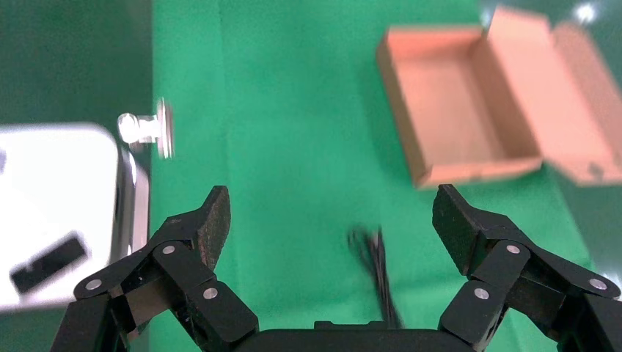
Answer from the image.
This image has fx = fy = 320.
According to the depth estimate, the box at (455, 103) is 48.6 cm from the camera.
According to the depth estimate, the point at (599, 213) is 46.8 cm from the camera.
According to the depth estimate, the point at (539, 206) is 45.2 cm from the camera.
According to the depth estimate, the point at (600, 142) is 49.0 cm from the camera.
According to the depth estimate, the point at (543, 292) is 9.4 cm from the camera.
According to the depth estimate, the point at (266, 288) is 36.3 cm from the camera.
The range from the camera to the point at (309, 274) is 37.5 cm.
